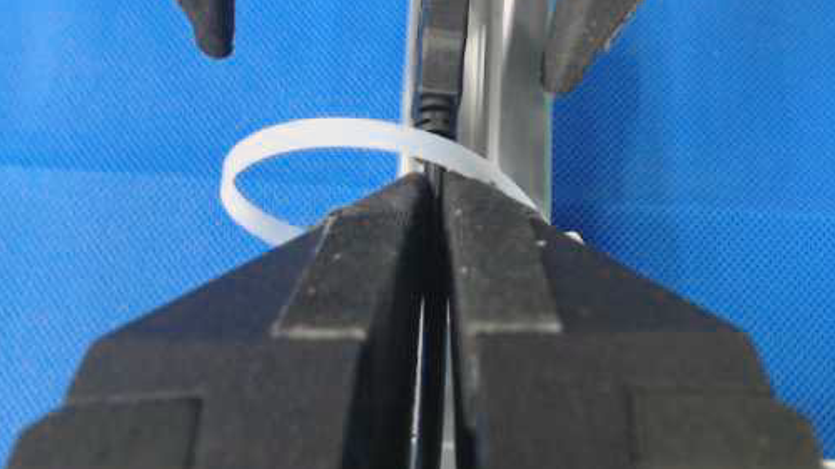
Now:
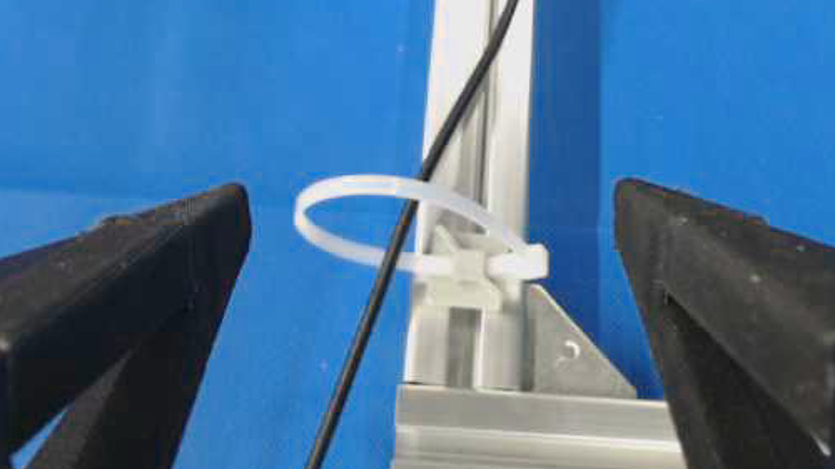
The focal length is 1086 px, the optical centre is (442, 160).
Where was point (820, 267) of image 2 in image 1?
on the gripper
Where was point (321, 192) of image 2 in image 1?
[262, 147]
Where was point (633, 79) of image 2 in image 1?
out of view
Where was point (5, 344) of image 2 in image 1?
on the gripper
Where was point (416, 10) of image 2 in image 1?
out of view
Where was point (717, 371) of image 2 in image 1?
on the gripper
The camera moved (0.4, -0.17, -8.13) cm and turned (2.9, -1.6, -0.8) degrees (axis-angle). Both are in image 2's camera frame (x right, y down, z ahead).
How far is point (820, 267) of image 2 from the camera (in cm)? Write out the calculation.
In image 1: it moves with the camera, so can't triangulate
Depth ≈ 10.2 cm
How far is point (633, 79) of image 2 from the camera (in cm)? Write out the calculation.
In image 1: out of view, so can't triangulate
Depth ≈ 34.9 cm
